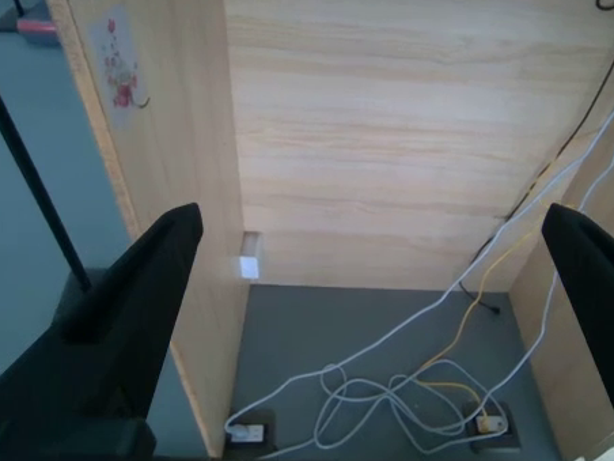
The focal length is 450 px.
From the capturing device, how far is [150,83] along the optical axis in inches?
17.32

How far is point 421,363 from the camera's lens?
1.11m

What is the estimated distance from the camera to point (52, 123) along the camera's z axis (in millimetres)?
1722

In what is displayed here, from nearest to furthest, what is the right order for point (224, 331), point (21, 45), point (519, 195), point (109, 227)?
point (224, 331) → point (519, 195) → point (109, 227) → point (21, 45)

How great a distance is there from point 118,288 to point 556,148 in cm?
101.5

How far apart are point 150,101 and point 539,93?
71.8cm

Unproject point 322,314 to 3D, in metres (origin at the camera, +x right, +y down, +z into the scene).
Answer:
(0.042, 0.220, 1.189)

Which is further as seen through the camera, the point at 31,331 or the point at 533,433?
the point at 31,331

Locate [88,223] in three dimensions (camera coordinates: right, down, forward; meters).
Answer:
(-0.641, -0.018, 1.428)

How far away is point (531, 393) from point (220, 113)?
3.115 ft

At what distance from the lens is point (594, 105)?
2.771 feet

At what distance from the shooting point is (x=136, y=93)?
41.0cm

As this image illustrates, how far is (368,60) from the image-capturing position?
0.81m

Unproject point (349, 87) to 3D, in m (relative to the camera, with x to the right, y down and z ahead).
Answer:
(0.079, -0.259, 0.847)

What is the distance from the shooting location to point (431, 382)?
1.08 meters

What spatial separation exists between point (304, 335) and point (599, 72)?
841 mm

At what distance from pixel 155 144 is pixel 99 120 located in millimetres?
107

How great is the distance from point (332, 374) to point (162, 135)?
77.9cm

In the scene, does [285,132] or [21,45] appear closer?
[285,132]

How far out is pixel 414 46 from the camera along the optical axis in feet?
2.60

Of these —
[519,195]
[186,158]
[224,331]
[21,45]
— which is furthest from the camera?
[21,45]

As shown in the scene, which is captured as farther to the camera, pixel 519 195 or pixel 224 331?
pixel 519 195

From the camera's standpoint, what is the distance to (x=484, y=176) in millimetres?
980
